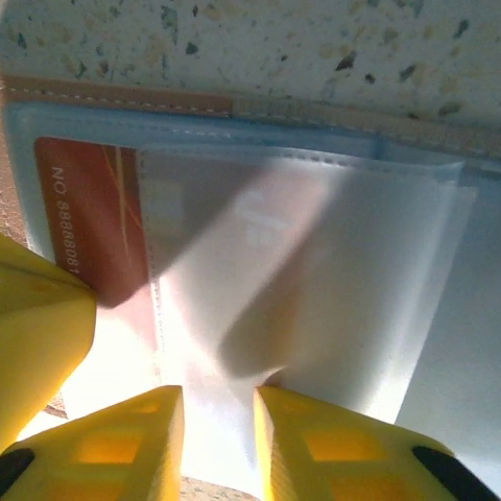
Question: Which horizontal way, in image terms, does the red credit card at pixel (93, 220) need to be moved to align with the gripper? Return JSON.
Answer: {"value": "right"}

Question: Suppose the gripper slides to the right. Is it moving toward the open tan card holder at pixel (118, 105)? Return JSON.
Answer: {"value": false}

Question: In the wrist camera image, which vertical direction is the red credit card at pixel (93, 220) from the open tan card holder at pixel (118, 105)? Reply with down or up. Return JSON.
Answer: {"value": "down"}

